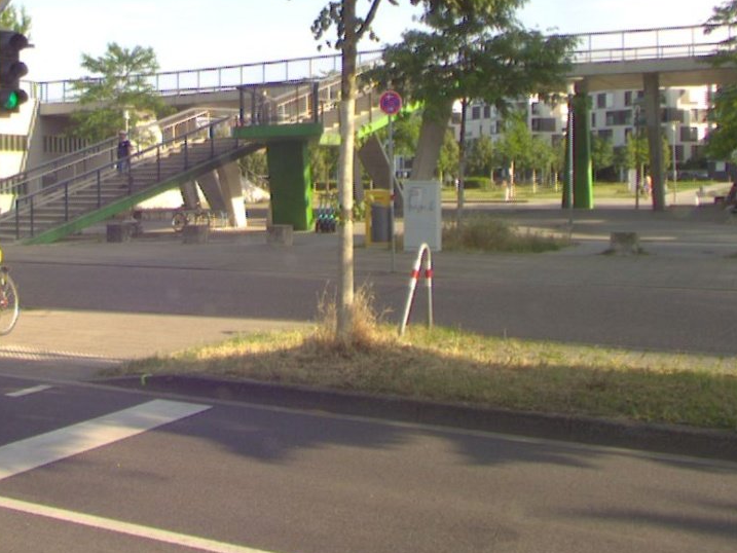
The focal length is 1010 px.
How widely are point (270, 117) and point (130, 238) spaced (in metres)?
8.89

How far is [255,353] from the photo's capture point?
9.61 meters

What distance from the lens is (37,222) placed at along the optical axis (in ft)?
90.2

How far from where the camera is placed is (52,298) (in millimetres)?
15564

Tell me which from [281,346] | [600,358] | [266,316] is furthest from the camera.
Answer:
[266,316]

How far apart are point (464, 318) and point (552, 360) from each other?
12.6ft

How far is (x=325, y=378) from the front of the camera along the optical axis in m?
7.96

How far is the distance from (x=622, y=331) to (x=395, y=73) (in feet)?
47.2

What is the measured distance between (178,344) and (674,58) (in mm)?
37027

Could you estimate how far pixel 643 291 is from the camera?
55.1ft

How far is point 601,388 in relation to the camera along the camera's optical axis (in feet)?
25.3

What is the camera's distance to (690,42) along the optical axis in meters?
43.5

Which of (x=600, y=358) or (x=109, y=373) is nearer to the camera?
(x=109, y=373)

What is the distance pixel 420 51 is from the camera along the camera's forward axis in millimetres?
24194

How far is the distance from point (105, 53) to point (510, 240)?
29748 mm

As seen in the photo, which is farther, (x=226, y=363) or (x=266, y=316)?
(x=266, y=316)

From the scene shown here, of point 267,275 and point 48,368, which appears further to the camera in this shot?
point 267,275

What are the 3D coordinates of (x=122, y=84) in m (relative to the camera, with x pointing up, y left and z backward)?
(8.76, 11.60, -46.75)

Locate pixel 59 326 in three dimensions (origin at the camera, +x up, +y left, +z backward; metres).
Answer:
(-0.62, 3.79, -12.09)

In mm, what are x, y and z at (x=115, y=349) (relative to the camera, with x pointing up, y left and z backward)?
(-748, 2576, -10153)

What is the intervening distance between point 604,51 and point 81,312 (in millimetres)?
35014

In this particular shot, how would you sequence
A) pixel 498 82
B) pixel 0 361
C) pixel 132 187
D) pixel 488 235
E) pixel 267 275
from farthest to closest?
pixel 132 187, pixel 498 82, pixel 488 235, pixel 267 275, pixel 0 361

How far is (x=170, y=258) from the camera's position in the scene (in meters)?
21.8
